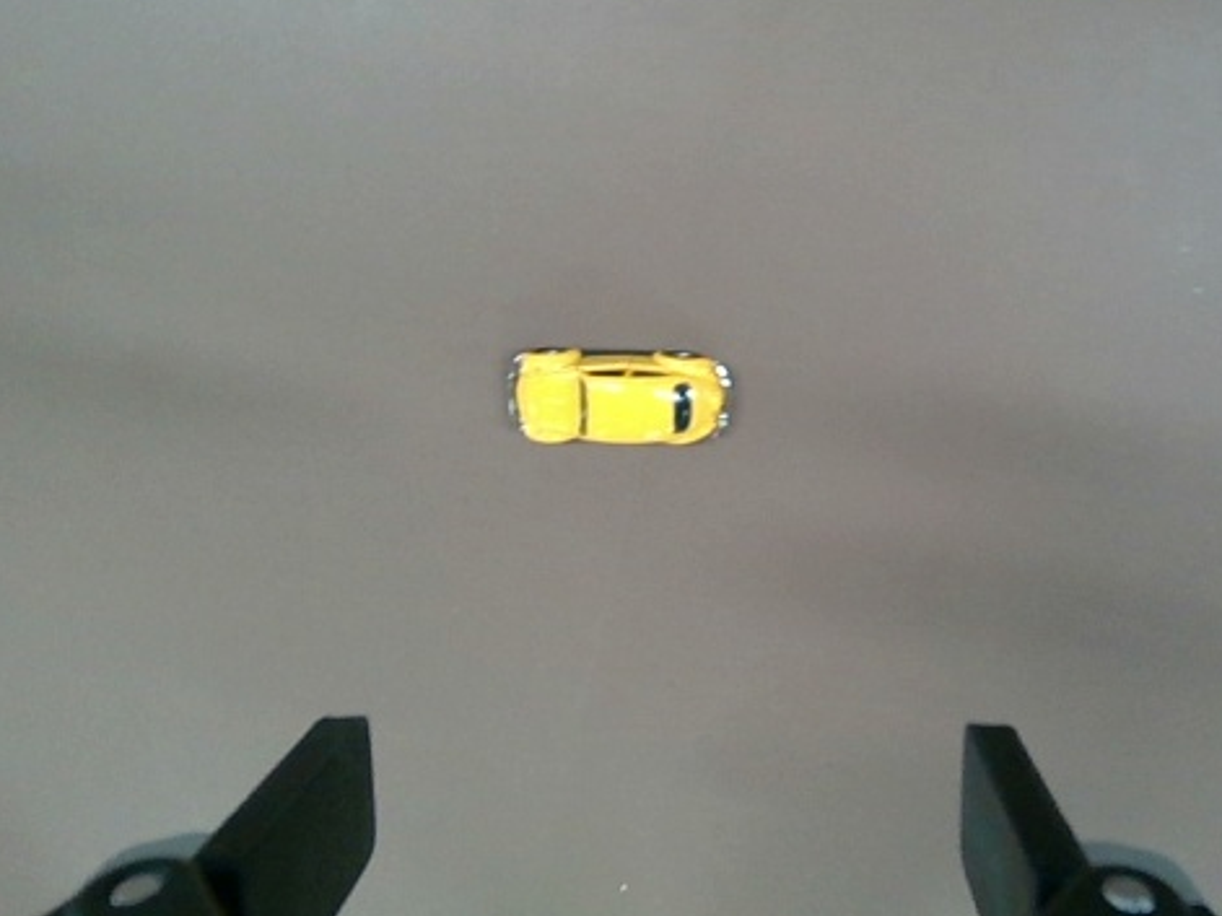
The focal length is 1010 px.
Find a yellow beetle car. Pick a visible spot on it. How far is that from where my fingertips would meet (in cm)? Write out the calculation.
Where the fingertips would meet: pixel (677, 745), depth ≈ 16.4 cm
Yellow beetle car: pixel (572, 395), depth ≈ 50.2 cm
Forward = object depth - fingertip depth = 50.2 - 16.4 = 33.8 cm
Right of the fingertips ≈ -7.5 cm
Down from the fingertips ≈ -5.2 cm
Total distance = sqrt(forward^2 + right^2 + down^2) = sqrt(33.8^2 + (-7.5)^2 + (-5.2)^2) = 35.0 cm
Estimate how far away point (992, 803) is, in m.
0.129
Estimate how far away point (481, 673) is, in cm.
56.8
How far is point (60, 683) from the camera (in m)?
0.569
